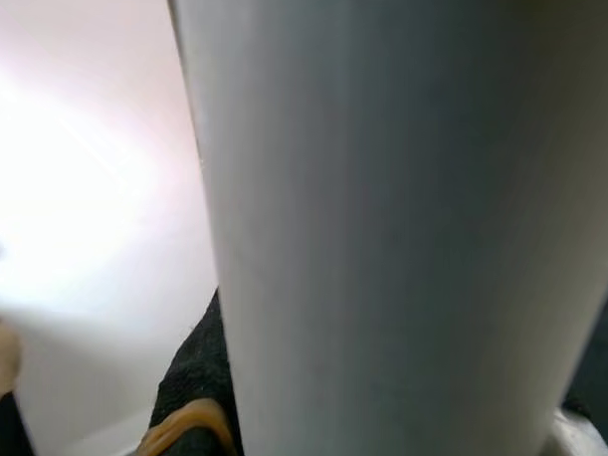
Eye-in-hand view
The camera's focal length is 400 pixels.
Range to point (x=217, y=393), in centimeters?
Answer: 6.5 cm
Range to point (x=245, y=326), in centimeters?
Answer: 6.0 cm
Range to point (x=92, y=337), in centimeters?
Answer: 83.7 cm
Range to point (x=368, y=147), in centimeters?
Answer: 4.1 cm
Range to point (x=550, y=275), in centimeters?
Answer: 5.5 cm
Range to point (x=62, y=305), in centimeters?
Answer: 81.0 cm
